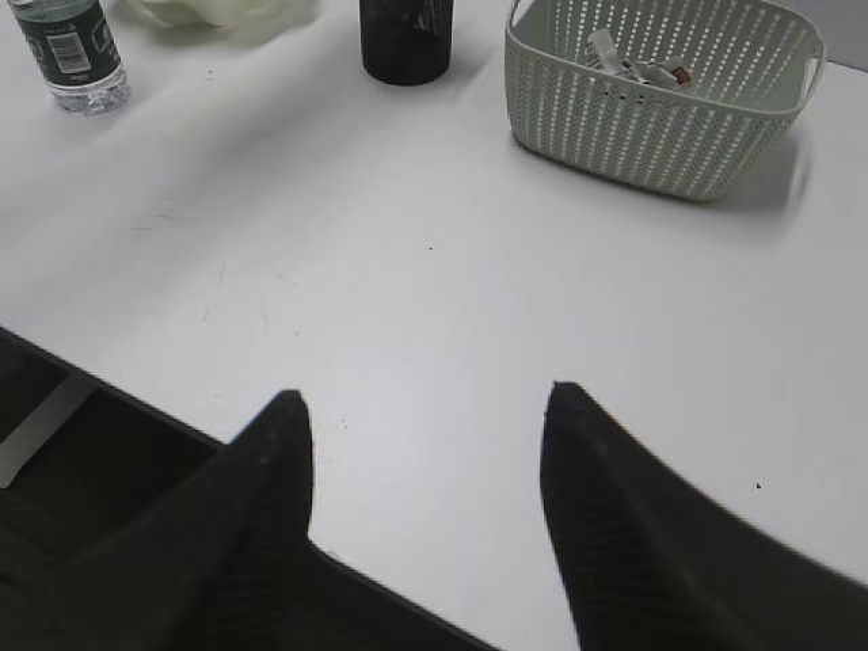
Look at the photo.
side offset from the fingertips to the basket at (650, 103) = Right by 145 millimetres.
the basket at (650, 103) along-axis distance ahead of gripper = 336 millimetres.
